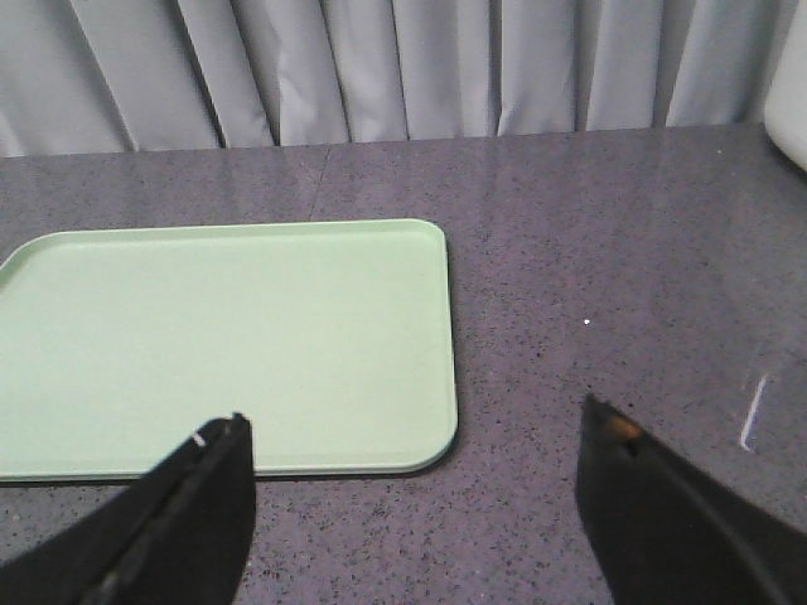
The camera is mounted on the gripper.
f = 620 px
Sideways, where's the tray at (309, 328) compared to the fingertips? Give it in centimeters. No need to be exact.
7 cm to the left.
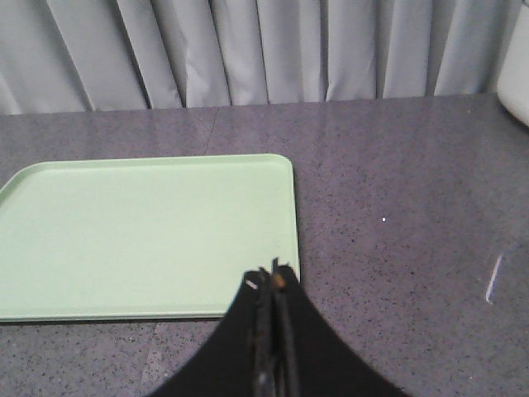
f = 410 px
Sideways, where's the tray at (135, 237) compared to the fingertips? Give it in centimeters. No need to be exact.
14 cm to the left.
